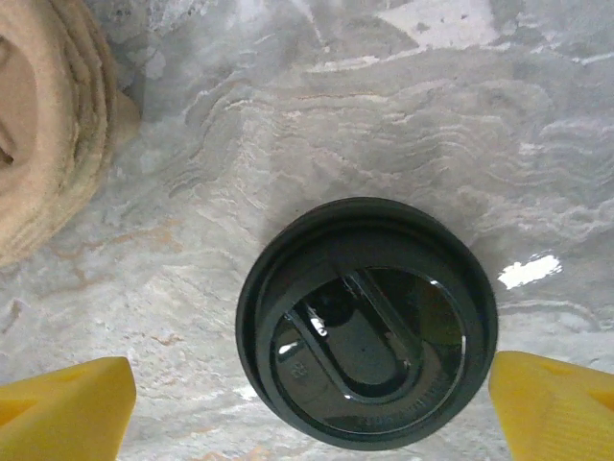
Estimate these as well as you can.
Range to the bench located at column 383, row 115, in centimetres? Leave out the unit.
13.2
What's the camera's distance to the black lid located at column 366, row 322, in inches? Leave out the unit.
4.6
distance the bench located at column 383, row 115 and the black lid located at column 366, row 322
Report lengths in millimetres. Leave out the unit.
71
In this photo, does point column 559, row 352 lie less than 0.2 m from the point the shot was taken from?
yes
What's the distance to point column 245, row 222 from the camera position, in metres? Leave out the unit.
0.152
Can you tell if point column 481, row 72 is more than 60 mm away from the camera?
yes
